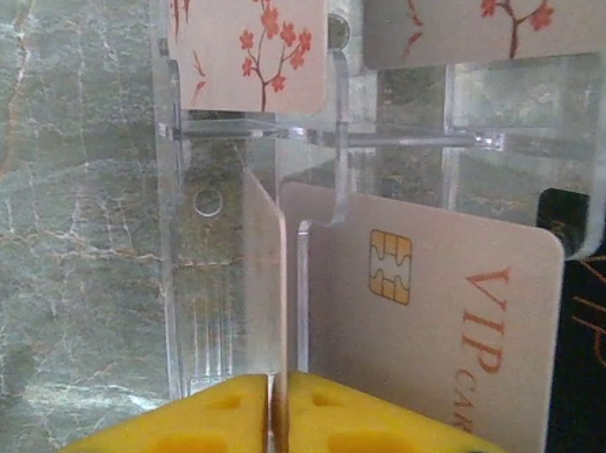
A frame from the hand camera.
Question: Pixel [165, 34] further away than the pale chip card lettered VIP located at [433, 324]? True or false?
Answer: True

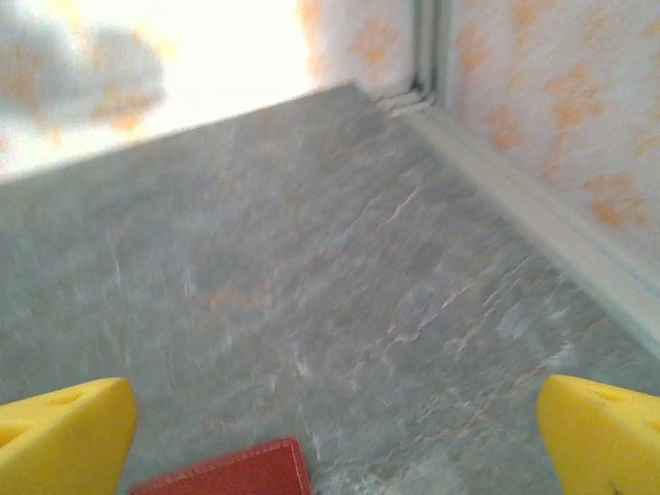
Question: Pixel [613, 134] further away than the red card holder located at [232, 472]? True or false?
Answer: True

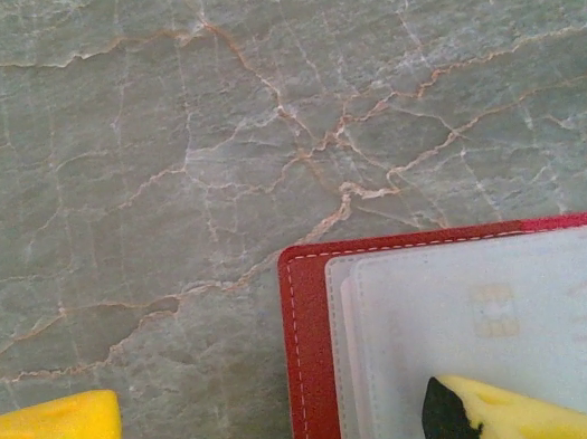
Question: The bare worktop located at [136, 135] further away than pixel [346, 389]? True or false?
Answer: True

